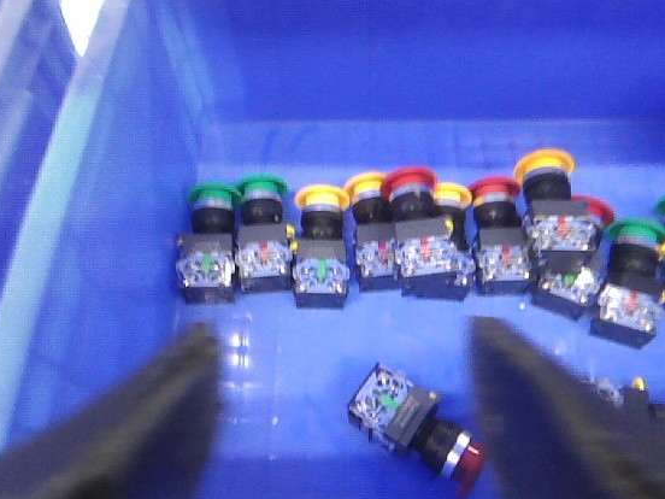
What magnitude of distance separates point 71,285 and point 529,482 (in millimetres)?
215

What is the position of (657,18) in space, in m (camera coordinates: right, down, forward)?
(0.212, -0.151, 0.380)

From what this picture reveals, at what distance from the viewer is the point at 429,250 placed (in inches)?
13.99

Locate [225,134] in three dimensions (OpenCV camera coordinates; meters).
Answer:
(-0.085, -0.091, 0.467)

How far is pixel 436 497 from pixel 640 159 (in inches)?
11.66

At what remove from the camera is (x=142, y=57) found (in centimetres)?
33.4

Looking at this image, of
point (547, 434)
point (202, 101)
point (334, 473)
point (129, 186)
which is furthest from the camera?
point (202, 101)

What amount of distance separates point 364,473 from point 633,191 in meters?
0.28

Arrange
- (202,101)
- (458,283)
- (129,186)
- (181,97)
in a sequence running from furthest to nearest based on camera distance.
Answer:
(202,101)
(181,97)
(458,283)
(129,186)

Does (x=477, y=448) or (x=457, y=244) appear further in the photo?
(x=457, y=244)

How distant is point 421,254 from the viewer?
0.35 metres

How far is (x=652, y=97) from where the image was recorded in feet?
1.46

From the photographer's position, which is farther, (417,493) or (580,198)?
(580,198)

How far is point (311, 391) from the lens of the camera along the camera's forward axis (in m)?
0.37

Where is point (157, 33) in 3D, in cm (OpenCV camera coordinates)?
(-10.7, -13.2, 35.8)

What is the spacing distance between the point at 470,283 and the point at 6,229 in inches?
10.46

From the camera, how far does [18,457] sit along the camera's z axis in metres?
0.07

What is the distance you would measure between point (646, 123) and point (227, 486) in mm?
407

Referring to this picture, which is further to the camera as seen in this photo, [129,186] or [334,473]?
[334,473]

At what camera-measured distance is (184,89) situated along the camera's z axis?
415 mm

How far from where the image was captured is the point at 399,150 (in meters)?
0.46

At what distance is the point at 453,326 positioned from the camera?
393 millimetres

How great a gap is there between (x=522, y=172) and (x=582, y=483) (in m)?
0.35
